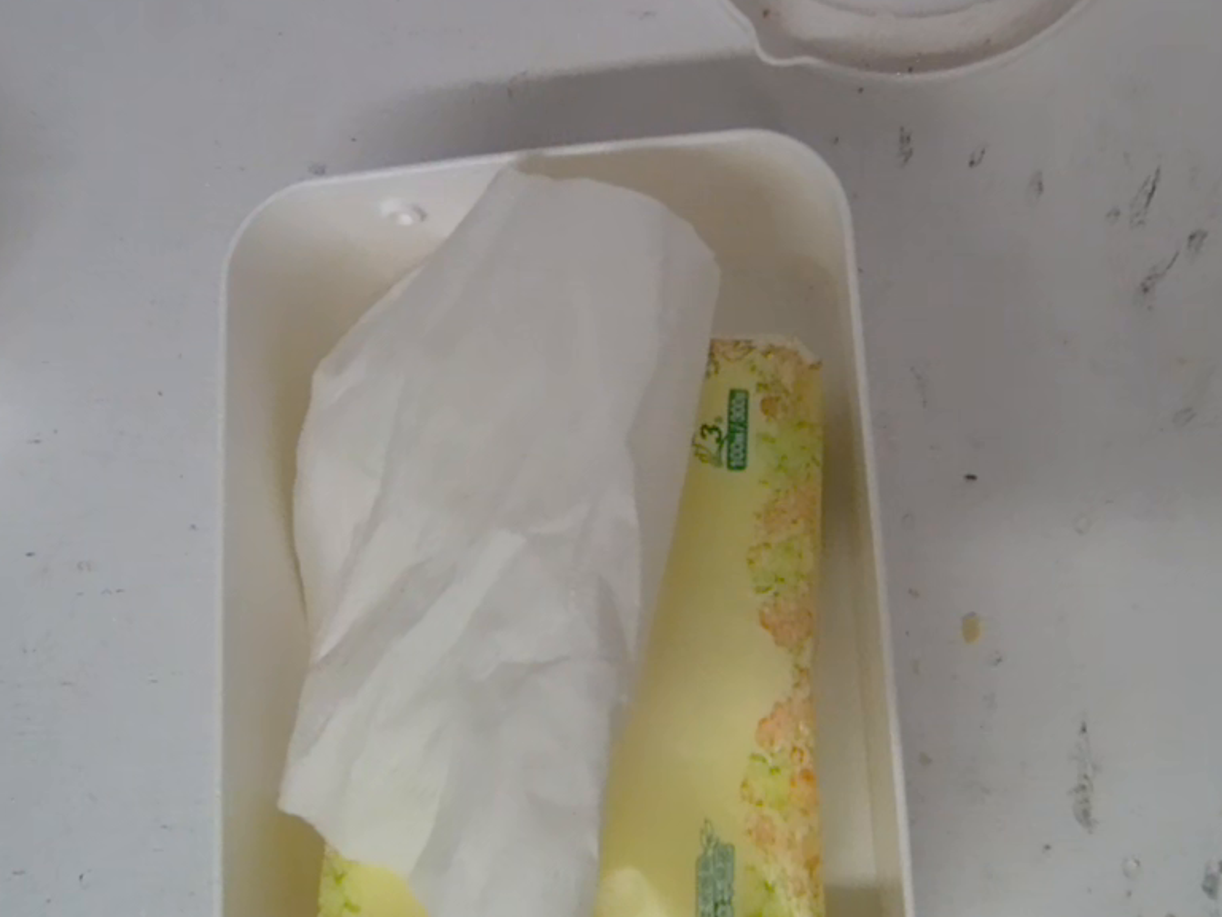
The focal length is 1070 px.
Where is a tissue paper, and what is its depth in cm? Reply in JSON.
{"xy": [492, 452], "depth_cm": 19.1}
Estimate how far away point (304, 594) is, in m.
0.22
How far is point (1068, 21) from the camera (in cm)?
27.1
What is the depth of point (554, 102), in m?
0.28
